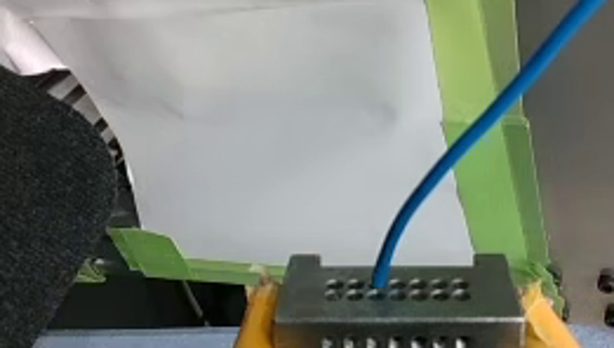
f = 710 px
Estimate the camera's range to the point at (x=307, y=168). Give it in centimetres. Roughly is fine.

around 42 cm

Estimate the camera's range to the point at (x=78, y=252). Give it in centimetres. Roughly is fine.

around 47 cm

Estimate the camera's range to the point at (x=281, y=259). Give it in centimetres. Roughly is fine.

around 50 cm

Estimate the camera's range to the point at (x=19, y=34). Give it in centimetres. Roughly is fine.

around 48 cm

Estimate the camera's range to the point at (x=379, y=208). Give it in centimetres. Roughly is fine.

around 42 cm

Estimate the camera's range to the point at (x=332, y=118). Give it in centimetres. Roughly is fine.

around 38 cm

